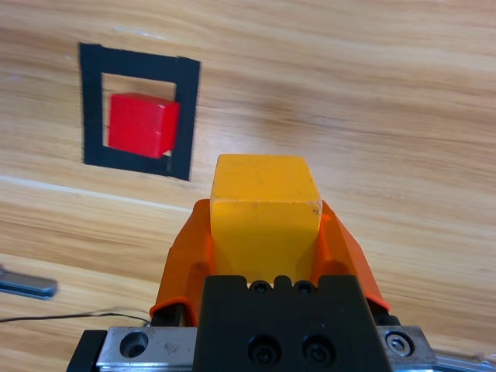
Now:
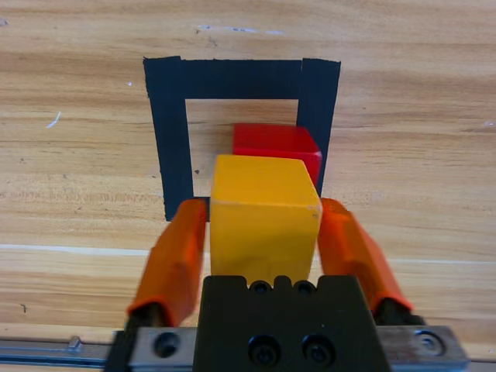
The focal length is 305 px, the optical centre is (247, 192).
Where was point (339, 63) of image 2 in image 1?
[199, 62]
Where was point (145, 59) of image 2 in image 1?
[79, 43]
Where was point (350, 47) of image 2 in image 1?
[206, 53]
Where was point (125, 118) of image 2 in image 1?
[63, 80]
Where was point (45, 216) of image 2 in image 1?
out of view
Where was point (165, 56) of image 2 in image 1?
[91, 43]
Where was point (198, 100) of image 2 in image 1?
[109, 74]
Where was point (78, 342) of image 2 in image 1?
[0, 269]
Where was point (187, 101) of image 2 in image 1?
[102, 74]
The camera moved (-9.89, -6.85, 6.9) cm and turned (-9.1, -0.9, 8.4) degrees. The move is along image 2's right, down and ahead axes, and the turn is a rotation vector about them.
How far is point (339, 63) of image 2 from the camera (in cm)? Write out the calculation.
In image 1: (199, 62)
Lens distortion: small
Without the rotation = (199, 62) rotated by (9.1, 0.9, -8.4) degrees = (176, 10)
Disparity in x = 176 - 339 = -163 px
Pixels from centre = 176 - 247 = -71 px
Depth = (focal length · move right - pixels from centre · move ahead) / disparity = (305 · (-9.89) - (-71) · 6.9) / (-163) = (-3016.45 - (-489.9)) / (-163) = -2526.55 / (-163) = 15.5 cm
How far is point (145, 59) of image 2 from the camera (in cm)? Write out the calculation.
In image 1: (79, 43)
Lens distortion: small
Without the rotation = (79, 43) rotated by (9.1, 0.9, -8.4) degrees = (45, 9)
Disparity in x = 45 - 145 = -100 px
Pixels from centre = 45 - 247 = -202 px
Depth = (focal length · move right - pixels from centre · move ahead) / disparity = (305 · (-9.89) - (-202) · 6.9) / (-100) = (-3016.45 - (-1393.8)) / (-100) = -1622.65 / (-100) = 16.2 cm
